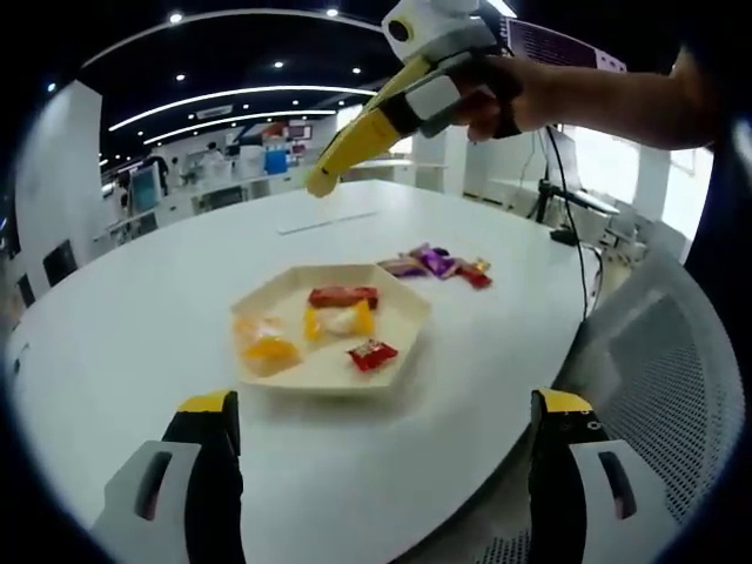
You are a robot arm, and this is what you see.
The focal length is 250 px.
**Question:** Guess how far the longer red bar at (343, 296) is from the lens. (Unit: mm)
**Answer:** Roughly 296mm from the viewpoint.

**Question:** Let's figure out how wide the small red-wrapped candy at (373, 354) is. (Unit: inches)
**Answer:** 1.4in wide.

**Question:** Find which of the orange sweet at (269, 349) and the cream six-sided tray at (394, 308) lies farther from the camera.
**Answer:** It would be the cream six-sided tray.

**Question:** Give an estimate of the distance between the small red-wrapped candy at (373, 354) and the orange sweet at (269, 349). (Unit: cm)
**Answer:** 9.5cm

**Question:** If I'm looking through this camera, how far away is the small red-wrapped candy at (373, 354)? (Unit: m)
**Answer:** 0.216m, roughly.

